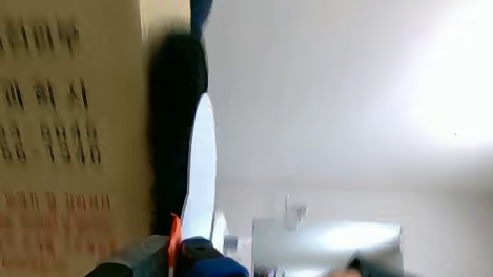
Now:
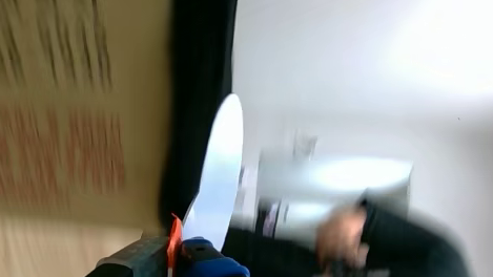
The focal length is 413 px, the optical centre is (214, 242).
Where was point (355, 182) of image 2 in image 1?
[346, 244]
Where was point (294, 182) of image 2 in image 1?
[288, 247]
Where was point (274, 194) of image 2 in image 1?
[270, 262]
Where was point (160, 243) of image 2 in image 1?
on the gripper
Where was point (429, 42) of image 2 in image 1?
[400, 112]
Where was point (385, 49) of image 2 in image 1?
[361, 121]
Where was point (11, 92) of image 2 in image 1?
[16, 182]
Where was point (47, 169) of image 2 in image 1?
[47, 245]
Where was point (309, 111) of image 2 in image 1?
[296, 180]
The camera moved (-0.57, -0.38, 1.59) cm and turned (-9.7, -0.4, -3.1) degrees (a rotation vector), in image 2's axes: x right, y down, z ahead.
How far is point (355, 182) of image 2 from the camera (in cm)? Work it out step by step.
In image 1: (346, 244)
Lens distortion: small
Corrected for the turn = (346, 244) rotated by (9.7, 0.4, 3.1) degrees = (352, 181)
Shift in x = 352 − 355 = -3 px, too small to triangulate
Estimated depth ≈ 233.8 cm
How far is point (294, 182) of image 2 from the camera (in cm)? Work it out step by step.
In image 1: (288, 247)
Lens distortion: small
Corrected for the turn = (288, 247) rotated by (9.7, 0.4, 3.1) degrees = (293, 181)
Shift in x = 293 − 294 = -1 px, too small to triangulate
Estimated depth ≈ 239.2 cm
